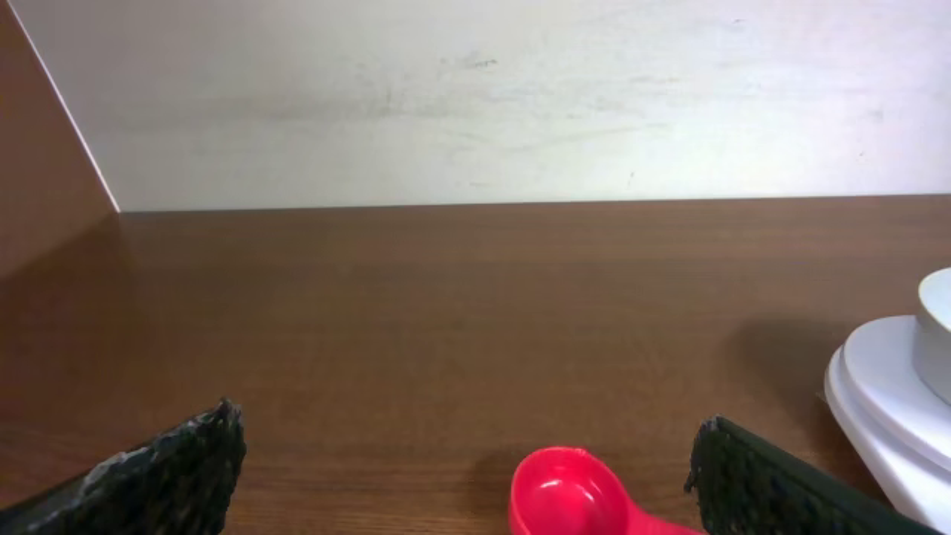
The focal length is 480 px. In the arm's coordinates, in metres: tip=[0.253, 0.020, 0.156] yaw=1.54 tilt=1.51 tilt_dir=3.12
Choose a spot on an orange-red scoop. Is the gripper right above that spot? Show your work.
Orange-red scoop: pixel (572, 492)
Where the gripper would land: below the image
Error right in the image ≈ 0.042 m
Error up in the image ≈ 0.094 m
Image right, in the arm's axes = (cos(yaw), sin(yaw)) = (cos(1.54), sin(1.54)) = (0.031, 1.000)
Image up, in the arm's axes = (-sin(yaw), cos(yaw)) = (-1.000, 0.031)
Move = error right × image right + error up × image up = 0.042 × (0.031, 1.000) + 0.094 × (-1.000, 0.031) = (-0.093, 0.045) m
Goal = tip + move = (0.253, 0.020) + (-0.093, 0.045) = (0.160, 0.065) m
Distance to move = √((-0.093)² + 0.045²) = 0.103 m
Lined up (within 0.02 m)? 0.103 ≥ 0.02, so no
